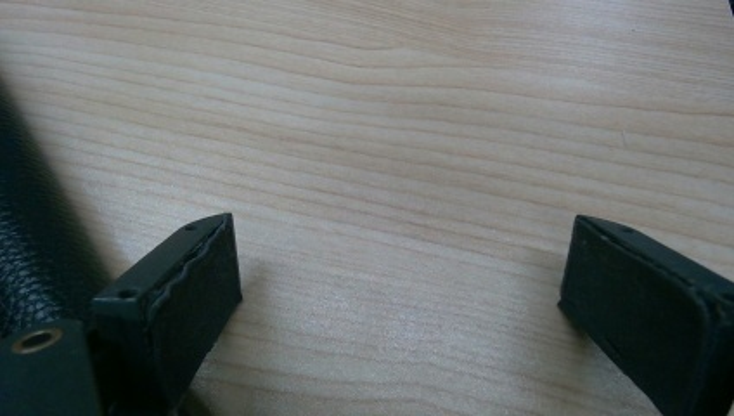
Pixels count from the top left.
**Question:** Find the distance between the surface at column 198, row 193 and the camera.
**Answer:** 11.4 cm

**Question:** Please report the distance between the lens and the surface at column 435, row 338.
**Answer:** 9.4 cm

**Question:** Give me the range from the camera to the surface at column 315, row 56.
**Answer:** 14.1 cm

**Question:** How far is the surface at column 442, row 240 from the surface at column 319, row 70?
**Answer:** 7.8 cm

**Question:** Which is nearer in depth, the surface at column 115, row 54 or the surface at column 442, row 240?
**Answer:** the surface at column 442, row 240

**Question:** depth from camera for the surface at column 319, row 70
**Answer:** 13.8 cm

